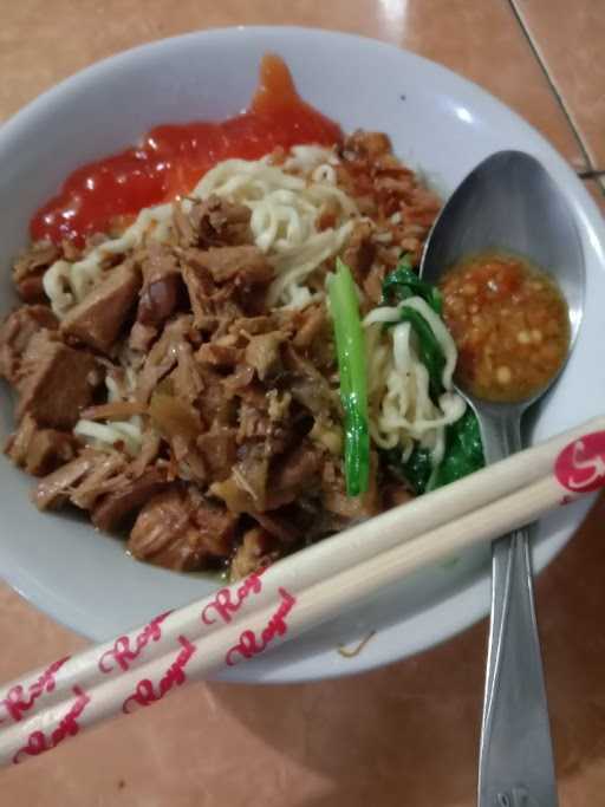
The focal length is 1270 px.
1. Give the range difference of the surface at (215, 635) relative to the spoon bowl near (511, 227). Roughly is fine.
-66mm
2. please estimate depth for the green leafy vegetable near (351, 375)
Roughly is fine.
309mm
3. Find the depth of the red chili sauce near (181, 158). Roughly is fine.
354mm
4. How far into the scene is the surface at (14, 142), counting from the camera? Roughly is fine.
331mm
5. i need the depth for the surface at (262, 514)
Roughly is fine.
301mm
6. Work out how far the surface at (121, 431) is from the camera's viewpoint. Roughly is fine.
320mm
